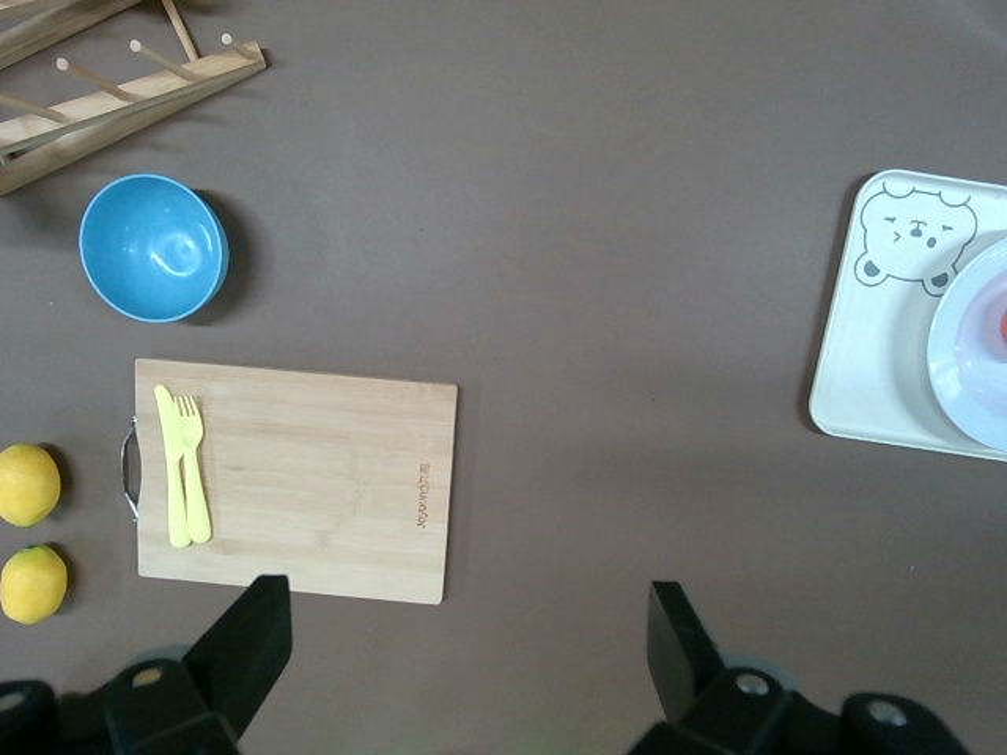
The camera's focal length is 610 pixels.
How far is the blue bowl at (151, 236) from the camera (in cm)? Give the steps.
True span ≈ 13.2 cm
Edge pixels: (102, 297), (200, 199)
Span in pixels = √((200 - 102)² + (297 - 199)²) = 139 px
Distance from the camera = focal length · true span / span in pixels = 610 · 13.2 / 139 = 57.9 cm
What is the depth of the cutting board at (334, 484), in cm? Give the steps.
True span ≈ 32.5 cm
Edge pixels: (142, 468), (449, 495)
Span in pixels = √((449 - 142)² + (495 - 468)²) = 308 px
Distance from the camera = focal length · true span / span in pixels = 610 · 32.5 / 308 = 64.4 cm
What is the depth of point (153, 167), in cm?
60.2
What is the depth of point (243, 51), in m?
0.563
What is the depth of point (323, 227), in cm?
60.8
